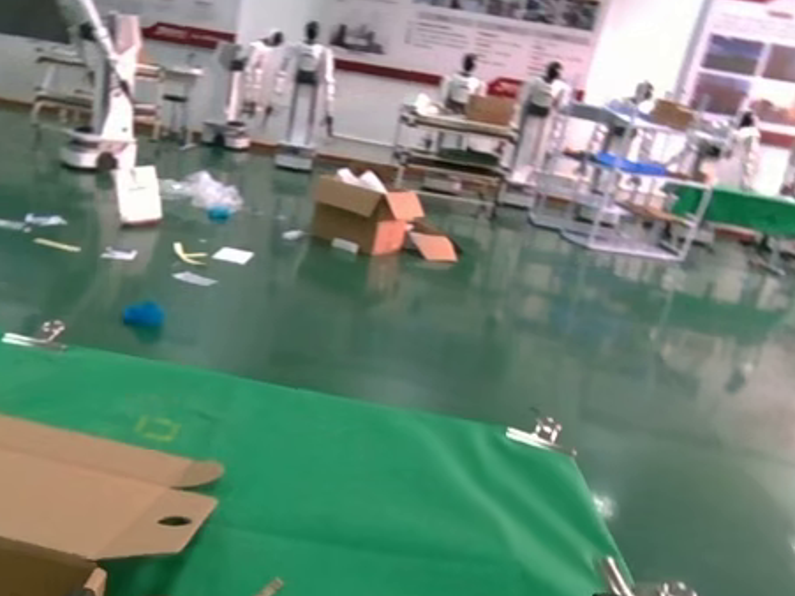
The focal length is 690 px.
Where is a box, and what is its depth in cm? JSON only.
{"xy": [365, 219], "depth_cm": 440.4}
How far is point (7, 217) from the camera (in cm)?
386.4
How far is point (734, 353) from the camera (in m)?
3.584
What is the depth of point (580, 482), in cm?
69.6
